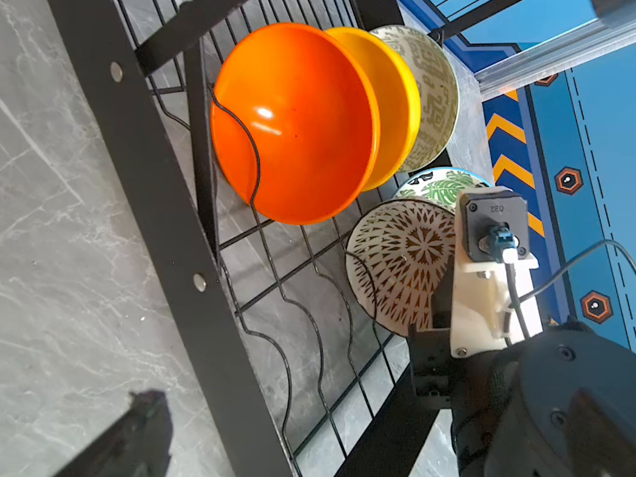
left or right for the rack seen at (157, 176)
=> Left
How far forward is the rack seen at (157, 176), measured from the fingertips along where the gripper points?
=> 0.104 m
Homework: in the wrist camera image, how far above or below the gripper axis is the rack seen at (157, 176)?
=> Up 0.006 m
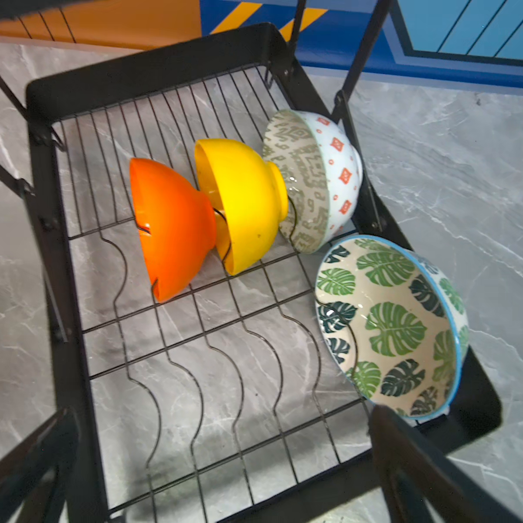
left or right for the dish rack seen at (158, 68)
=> Left
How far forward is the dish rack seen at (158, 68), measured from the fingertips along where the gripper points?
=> 0.331 m
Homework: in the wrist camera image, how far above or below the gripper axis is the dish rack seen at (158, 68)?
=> Up 0.118 m
